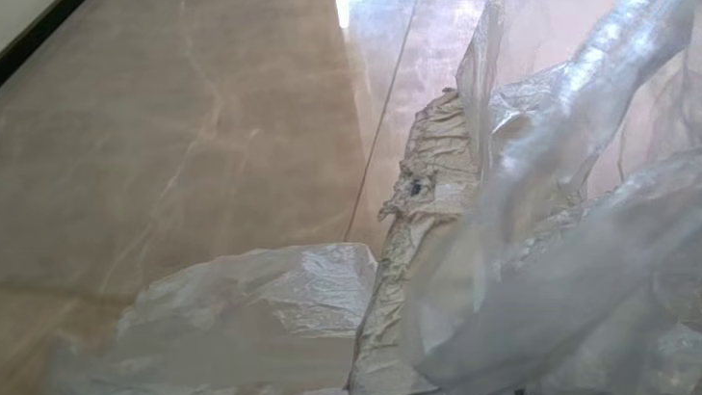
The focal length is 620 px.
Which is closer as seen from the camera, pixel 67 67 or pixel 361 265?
pixel 361 265

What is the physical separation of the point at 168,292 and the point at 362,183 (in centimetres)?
32.2

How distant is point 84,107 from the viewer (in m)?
1.21

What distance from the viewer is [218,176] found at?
1.05 m

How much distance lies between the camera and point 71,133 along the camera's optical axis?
3.831 feet

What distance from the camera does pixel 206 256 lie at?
94.5cm

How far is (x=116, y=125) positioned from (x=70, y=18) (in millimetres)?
432

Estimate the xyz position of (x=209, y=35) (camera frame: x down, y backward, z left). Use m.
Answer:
(-0.342, -1.333, 0.294)

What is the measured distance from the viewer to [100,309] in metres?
0.91

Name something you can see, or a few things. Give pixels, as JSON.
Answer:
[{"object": "trash bag", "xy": [610, 261]}]

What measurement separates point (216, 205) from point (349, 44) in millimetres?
457

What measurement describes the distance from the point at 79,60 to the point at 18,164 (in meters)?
0.29

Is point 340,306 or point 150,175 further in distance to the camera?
point 150,175

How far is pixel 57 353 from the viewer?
2.797ft

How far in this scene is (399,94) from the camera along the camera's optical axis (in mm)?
1137

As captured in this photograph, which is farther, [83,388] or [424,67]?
[424,67]

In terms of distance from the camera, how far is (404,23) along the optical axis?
1.29 meters

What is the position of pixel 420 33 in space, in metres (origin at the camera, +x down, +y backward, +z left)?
(-0.338, -1.263, -0.142)
